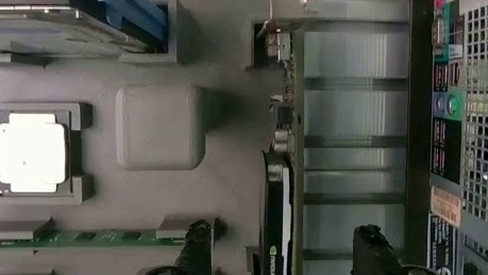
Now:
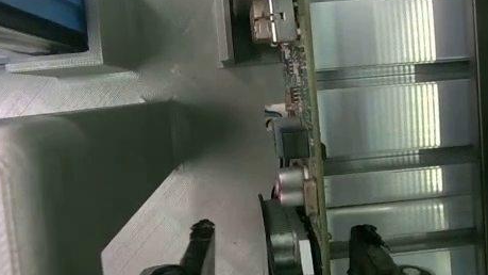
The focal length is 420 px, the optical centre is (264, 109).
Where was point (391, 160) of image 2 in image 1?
[350, 141]
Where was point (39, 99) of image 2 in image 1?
[122, 79]
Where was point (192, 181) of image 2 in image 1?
[218, 141]
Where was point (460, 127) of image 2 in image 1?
[398, 122]
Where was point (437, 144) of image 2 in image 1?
[382, 133]
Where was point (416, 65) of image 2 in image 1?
[372, 79]
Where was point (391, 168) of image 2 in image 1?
[350, 147]
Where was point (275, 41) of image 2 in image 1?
[279, 59]
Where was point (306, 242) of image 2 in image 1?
[286, 169]
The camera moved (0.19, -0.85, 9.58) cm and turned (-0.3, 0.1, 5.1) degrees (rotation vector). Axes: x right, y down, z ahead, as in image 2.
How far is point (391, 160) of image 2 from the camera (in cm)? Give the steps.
Match in image 1: (350, 141)
Lens distortion: small
Without the rotation = (350, 141) rotated by (0.3, -0.1, -5.1) degrees = (352, 131)
Disparity in x = 352 - 391 = -39 px
Pixels from centre = 352 - 264 = 88 px
Depth = (focal length * move right - pixels from centre * move ahead) / disparity = (420 * 0.19 - 88 * 9.58) / (-39) = (79.8 - 843.04) / (-39) = -763.24 / (-39) = 19.6 cm
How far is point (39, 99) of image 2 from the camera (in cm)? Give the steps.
Match in image 1: (122, 79)
Lens distortion: small
Without the rotation = (122, 79) rotated by (0.3, -0.1, -5.1) degrees = (119, 90)
Disparity in x = 119 - 39 = 80 px
Pixels from centre = 119 - 264 = -145 px
Depth = (focal length * move right - pixels from centre * move ahead) / disparity = (420 * 0.19 - (-145) * 9.58) / 80 = (79.8 - (-1389.1)) / 80 = 1468.9 / 80 = 18.4 cm
